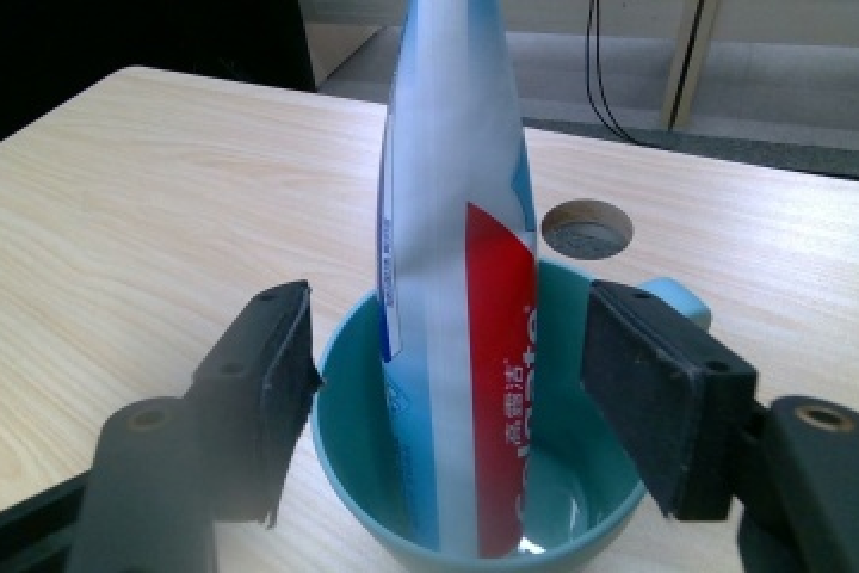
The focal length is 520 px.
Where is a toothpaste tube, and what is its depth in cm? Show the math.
Pixel: (456, 220)
Edges: (380, 278), (535, 278)
Span in pixels = 535 - 380 = 155 px
Real span ≈ 4.0 cm
Distance from the camera = focal length · real span / span in pixels = 520 · 4.0 / 155 = 13.4 cm
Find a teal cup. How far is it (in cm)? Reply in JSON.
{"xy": [583, 485], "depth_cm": 18.9}
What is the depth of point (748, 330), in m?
0.23
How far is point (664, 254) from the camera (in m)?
0.27
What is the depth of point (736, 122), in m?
1.32
